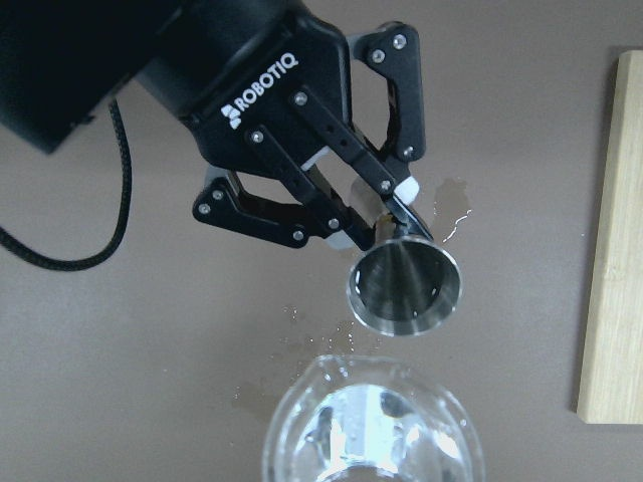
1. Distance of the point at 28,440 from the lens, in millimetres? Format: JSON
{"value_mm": 452}
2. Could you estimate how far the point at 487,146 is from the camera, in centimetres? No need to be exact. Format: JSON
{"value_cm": 40}
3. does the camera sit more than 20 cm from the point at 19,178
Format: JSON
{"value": true}
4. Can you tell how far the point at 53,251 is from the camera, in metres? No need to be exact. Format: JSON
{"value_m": 0.42}
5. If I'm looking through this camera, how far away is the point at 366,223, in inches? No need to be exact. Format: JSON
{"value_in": 10}
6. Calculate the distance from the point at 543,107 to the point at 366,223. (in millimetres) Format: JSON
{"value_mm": 243}
